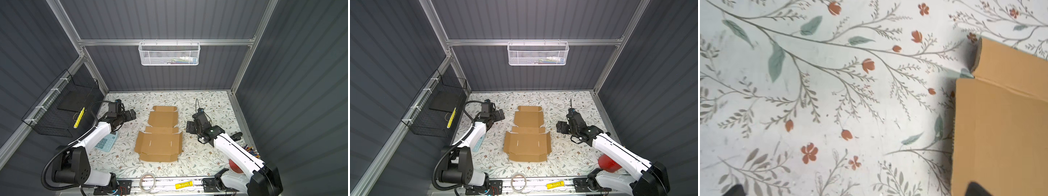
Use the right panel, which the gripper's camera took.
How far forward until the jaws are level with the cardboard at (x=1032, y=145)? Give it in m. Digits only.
0.138
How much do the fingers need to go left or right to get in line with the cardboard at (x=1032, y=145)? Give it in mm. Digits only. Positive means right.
218
